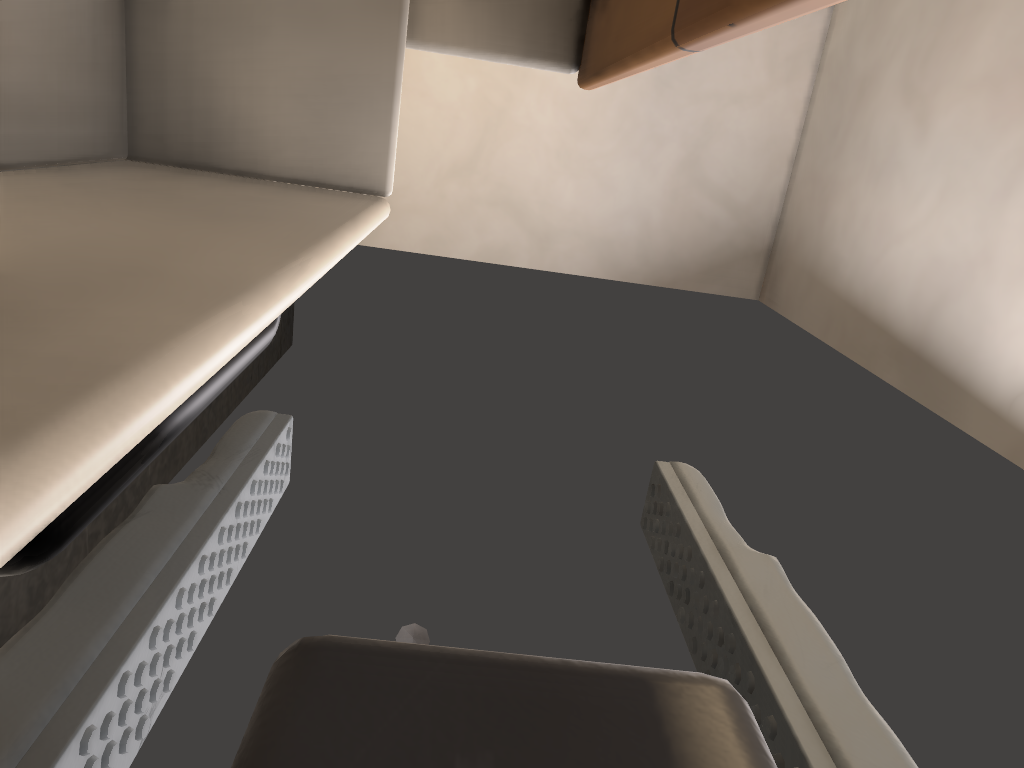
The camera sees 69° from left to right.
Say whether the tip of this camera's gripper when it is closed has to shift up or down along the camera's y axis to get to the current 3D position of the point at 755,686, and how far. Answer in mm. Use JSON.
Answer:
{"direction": "down", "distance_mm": 23}

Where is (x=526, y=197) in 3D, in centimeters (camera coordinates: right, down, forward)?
(7.3, -94.0, 372.0)

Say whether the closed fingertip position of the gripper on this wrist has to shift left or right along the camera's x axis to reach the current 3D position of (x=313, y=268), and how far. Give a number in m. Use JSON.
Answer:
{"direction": "left", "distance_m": 0.028}

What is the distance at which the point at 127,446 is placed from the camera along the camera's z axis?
0.221ft

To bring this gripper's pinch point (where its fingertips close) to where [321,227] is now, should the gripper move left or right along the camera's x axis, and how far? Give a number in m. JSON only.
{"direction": "left", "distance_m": 0.035}

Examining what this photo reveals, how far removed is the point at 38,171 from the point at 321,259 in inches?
3.83

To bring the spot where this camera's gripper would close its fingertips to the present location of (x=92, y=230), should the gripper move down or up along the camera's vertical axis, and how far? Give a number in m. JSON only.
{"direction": "up", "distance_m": 0.047}

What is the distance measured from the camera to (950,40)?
8.365 feet

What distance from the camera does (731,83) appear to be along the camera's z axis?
3575 millimetres

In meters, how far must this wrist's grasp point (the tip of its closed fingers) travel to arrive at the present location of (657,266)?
3.82

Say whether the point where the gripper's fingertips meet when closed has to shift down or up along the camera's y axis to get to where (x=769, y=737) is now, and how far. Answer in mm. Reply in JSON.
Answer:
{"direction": "down", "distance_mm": 26}

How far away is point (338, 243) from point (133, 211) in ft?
0.14

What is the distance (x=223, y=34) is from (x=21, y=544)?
219 millimetres

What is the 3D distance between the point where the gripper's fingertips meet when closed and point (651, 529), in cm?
4.2

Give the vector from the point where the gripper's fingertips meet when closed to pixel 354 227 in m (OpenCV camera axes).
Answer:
(-0.030, -0.059, 0.017)

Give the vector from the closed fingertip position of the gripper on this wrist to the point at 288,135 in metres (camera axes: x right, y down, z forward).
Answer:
(-0.063, -0.100, 0.071)

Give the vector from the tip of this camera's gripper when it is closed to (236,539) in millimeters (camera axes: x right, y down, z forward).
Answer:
(-38, 7, -40)

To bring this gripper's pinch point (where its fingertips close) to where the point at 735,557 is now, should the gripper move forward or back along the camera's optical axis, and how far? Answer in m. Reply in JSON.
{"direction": "back", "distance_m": 0.039}

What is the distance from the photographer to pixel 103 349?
0.247 ft

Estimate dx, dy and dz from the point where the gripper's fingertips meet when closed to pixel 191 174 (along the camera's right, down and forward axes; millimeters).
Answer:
(-90, -85, 62)
